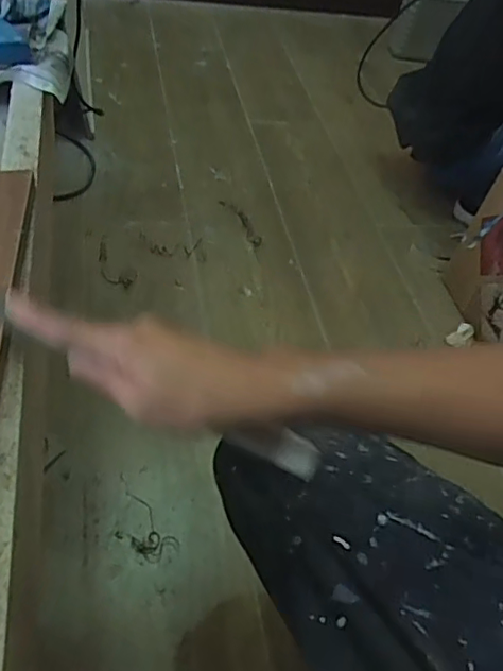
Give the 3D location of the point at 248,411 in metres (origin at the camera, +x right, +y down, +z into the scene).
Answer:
(-0.002, 0.049, 0.397)

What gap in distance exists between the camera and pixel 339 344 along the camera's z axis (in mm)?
1041

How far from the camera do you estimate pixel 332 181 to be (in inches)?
52.07

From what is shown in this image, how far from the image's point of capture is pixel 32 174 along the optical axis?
0.525 metres

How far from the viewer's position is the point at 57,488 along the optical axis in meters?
0.784

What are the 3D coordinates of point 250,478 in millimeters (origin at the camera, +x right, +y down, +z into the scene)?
(-1, 122, 531)

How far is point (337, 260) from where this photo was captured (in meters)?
1.208

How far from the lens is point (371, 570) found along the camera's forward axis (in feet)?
1.533

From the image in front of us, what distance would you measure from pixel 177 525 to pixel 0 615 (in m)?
0.477

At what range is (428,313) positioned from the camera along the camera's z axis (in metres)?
1.116

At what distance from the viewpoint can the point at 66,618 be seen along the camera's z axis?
688 mm

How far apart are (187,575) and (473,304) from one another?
671 millimetres

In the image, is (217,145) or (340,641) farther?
(217,145)

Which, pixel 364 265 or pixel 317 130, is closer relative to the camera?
pixel 364 265

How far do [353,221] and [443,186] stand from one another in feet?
0.631

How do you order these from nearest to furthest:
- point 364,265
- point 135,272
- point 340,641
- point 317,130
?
point 340,641
point 135,272
point 364,265
point 317,130

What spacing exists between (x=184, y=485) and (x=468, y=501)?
41.5 cm

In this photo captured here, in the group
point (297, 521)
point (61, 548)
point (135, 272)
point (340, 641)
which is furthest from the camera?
point (135, 272)

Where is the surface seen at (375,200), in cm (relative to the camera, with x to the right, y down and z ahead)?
(26.4, -29.1, 129.7)

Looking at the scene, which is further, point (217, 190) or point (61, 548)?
point (217, 190)

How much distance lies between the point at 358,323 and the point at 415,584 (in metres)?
0.642

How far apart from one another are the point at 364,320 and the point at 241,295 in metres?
0.218

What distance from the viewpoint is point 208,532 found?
791mm
